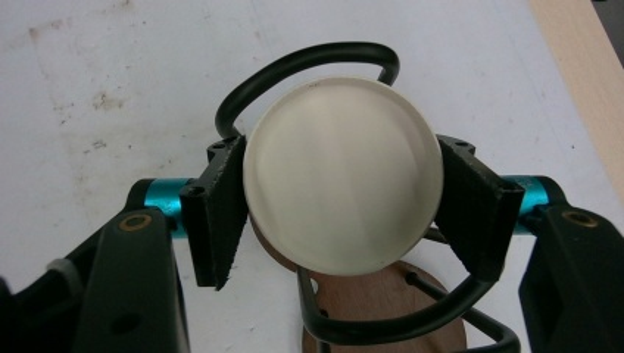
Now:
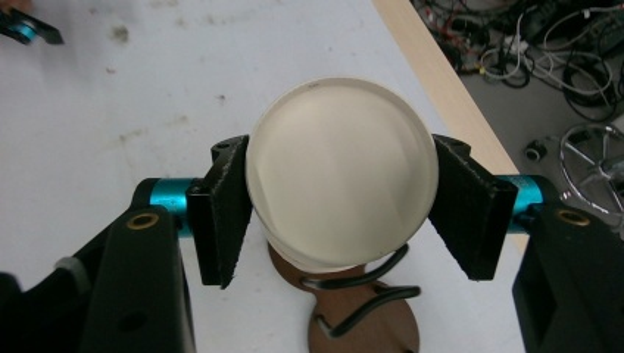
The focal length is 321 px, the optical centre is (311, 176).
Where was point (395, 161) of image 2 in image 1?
moved
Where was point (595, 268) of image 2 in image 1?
on the gripper
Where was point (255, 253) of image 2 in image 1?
hidden
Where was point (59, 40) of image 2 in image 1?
out of view
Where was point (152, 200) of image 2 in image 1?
on the gripper
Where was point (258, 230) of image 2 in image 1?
hidden
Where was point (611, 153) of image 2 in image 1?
out of view
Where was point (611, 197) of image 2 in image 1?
out of view
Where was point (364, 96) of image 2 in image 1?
moved
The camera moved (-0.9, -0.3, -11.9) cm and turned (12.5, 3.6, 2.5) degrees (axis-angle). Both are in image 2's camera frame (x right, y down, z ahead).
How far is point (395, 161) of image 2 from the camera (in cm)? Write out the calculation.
Same point in image 1: it moved, so can't triangulate
Estimated depth ≈ 9.9 cm
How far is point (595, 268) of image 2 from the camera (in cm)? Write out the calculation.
Same point in image 1: it moves with the camera, so can't triangulate
Estimated depth ≈ 5.8 cm
